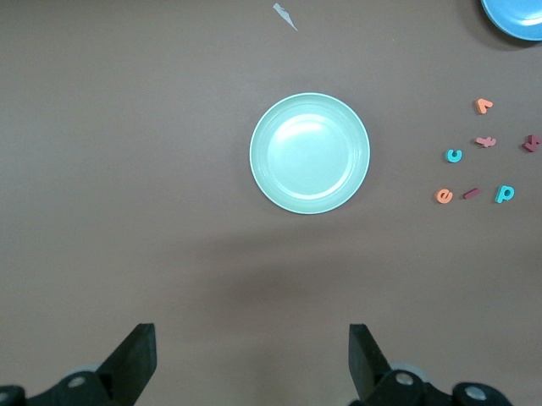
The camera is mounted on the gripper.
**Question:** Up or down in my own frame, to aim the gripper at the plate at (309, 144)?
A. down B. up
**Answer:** B. up

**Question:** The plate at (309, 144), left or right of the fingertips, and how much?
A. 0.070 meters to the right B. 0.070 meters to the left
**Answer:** A. 0.070 meters to the right

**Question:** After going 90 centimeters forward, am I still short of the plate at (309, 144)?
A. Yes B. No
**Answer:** B. No

